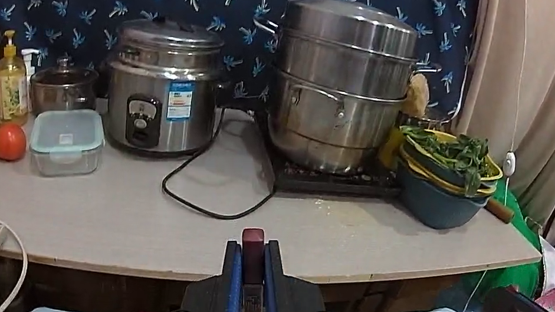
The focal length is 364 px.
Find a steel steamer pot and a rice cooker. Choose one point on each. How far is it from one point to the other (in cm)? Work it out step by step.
Steel steamer pot: at (340, 81), depth ≈ 61.8 cm
Rice cooker: at (163, 92), depth ≈ 66.3 cm
Difference across the image ≈ 32.3 cm
Depth difference = 66.3 - 61.8 = 4.5 cm
Straight-line distance = sqrt(difference across the image^2 + depth difference^2) = sqrt(32.3^2 + 4.5^2) = 32.6 cm
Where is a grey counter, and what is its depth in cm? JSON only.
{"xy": [145, 210], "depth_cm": 58.0}
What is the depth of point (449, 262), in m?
0.575
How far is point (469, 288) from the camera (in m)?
0.818
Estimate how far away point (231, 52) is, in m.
0.955
